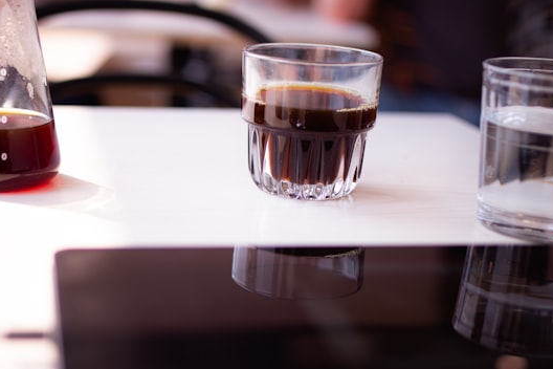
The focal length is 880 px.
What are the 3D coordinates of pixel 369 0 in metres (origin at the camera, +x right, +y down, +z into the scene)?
(0.26, -0.51, 2.50)

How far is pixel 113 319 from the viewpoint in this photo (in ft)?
1.59

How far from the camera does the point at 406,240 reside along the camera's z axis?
714mm

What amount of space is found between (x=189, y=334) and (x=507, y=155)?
0.38m

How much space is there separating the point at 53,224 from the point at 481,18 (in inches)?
77.2

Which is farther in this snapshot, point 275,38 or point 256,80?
point 275,38

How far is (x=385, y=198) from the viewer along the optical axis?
83cm

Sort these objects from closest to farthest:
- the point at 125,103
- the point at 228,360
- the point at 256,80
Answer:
the point at 228,360, the point at 256,80, the point at 125,103

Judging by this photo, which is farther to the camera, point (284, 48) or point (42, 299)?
point (284, 48)

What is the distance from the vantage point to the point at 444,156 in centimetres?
101

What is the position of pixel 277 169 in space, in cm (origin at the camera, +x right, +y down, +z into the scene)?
(0, -1, 80)

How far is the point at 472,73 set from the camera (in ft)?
7.99

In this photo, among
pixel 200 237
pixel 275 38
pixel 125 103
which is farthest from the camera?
pixel 125 103

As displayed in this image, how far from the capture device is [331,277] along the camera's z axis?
0.59 meters

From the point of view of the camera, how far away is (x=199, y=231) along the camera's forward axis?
690mm

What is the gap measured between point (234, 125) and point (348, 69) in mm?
327

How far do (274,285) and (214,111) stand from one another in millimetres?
629

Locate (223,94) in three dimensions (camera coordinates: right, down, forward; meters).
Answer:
(-0.08, -0.14, 1.35)

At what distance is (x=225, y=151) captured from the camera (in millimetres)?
957

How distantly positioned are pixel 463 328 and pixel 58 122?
645 mm

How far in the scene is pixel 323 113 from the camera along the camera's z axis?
0.77m

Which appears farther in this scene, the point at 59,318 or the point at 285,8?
the point at 285,8

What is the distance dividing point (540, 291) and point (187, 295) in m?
0.24
